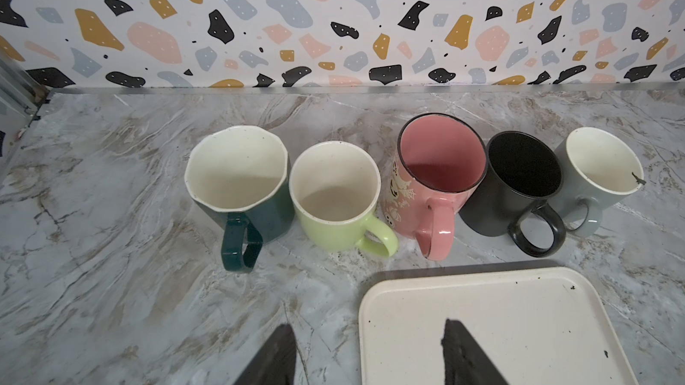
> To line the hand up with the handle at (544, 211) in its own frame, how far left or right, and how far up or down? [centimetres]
right by 18.0cm / down by 7.6cm
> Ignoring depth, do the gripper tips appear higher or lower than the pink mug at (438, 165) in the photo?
lower
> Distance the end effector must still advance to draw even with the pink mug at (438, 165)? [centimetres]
24.3cm
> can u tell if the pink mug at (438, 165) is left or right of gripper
right
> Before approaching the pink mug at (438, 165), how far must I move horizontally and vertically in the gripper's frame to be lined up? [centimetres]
right by 8.1cm / down by 5.3cm
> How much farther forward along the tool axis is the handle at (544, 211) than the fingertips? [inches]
7.3in
